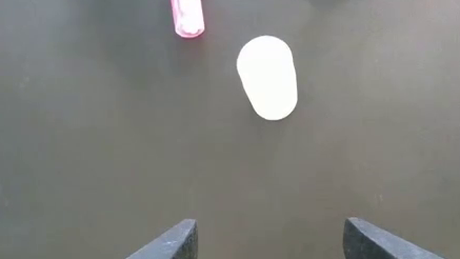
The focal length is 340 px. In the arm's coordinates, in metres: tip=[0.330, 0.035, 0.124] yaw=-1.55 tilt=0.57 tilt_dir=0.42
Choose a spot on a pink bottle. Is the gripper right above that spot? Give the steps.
Pink bottle: pixel (183, 23)
Spot straight below the gripper: (308, 238)
Error right in the image ≈ -0.088 m
Error up in the image ≈ 0.159 m
Image right, in the arm's axes = (cos(yaw), sin(yaw)) = (cos(-1.55), sin(-1.55)) = (0.021, -1.000)
Image up, in the arm's axes = (-sin(yaw), cos(yaw)) = (1.000, 0.021)
Move = error right × image right + error up × image up = -0.088 × (0.021, -1.000) + 0.159 × (1.000, 0.021) = (0.157, 0.091) m
Target = tip + move = (0.330, 0.035) + (0.157, 0.091) = (0.487, 0.126) m
Distance to move = √(0.157² + 0.091²) = 0.181 m
Lined up (within 0.02 m)? 0.181 ≥ 0.02, so no
